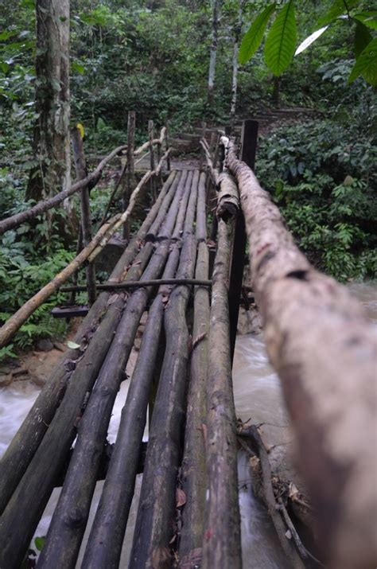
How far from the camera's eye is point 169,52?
1373cm

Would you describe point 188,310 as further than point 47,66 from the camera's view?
No

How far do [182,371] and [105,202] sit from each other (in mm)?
5006

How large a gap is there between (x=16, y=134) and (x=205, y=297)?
717cm

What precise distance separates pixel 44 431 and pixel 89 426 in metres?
0.20

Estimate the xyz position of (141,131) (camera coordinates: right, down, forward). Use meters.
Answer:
(-1.51, -4.95, 11.62)

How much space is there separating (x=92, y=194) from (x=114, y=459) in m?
5.85

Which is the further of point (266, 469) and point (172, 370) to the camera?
point (266, 469)

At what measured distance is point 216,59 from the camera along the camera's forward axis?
13.9 metres

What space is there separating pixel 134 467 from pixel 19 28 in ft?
15.3

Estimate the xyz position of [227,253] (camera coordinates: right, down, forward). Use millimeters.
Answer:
(201, -162, 1869)

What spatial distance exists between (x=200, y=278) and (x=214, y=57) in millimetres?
11296

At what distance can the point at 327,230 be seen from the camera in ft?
20.6

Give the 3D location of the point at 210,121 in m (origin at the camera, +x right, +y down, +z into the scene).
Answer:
(0.76, -5.66, 12.45)

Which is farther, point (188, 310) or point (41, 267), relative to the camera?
point (41, 267)

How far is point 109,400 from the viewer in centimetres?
168

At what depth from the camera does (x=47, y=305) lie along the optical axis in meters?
4.12

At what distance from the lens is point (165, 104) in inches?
492

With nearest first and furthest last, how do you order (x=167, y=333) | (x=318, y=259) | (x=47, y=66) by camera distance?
1. (x=167, y=333)
2. (x=47, y=66)
3. (x=318, y=259)

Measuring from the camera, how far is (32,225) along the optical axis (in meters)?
4.61

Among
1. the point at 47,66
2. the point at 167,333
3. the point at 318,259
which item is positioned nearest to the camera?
the point at 167,333

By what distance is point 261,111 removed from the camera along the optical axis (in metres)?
12.8

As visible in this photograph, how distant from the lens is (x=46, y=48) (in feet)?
13.3
